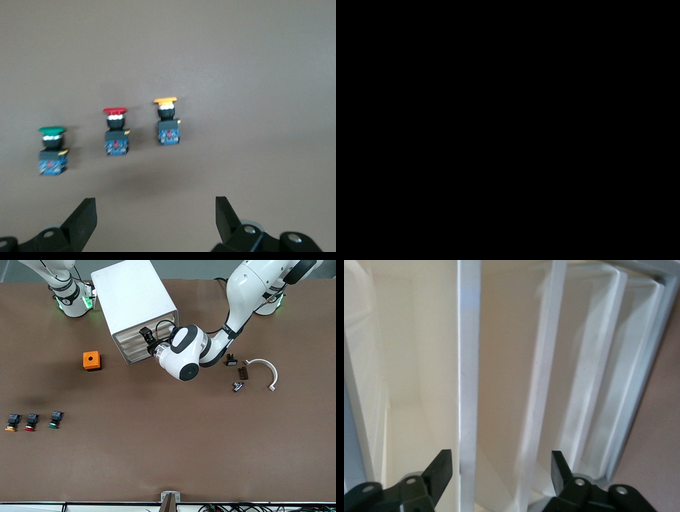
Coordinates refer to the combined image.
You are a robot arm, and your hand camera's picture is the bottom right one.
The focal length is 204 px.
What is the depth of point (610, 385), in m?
0.259
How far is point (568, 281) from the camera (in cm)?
20.4
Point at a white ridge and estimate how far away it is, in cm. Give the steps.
Position in the image: (468, 364)
Edge pixels: (458, 385), (478, 385)
Span in the image = 478 - 458 = 20 px
Physical span ≈ 1.3 cm
Depth = focal length · physical span / span in the image = 204 · 1.3 / 20 = 13.3 cm
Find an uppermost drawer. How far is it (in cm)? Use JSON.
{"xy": [412, 364], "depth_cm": 40.6}
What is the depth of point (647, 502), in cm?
9.6
